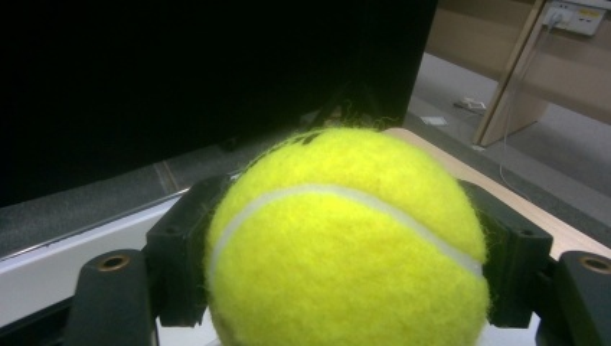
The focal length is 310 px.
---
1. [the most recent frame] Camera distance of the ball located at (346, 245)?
50 mm
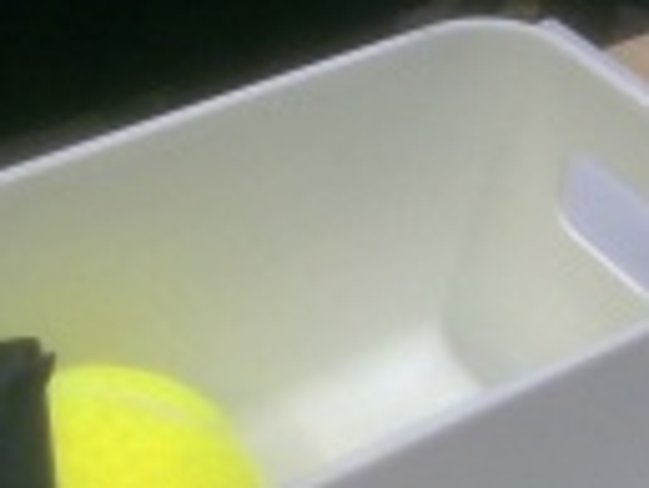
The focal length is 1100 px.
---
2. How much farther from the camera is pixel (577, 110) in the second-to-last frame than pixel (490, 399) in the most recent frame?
1087 mm
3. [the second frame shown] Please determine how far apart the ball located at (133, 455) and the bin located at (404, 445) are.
71 mm
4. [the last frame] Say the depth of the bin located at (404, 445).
162 mm
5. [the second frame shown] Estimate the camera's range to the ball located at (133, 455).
212 mm
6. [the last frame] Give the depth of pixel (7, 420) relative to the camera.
75 mm
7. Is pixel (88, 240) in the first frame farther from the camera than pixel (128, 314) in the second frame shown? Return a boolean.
False
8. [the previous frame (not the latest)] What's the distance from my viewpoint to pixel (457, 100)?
1992 mm
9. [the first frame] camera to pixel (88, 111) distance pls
956 mm
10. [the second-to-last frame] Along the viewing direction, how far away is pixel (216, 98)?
1166 mm
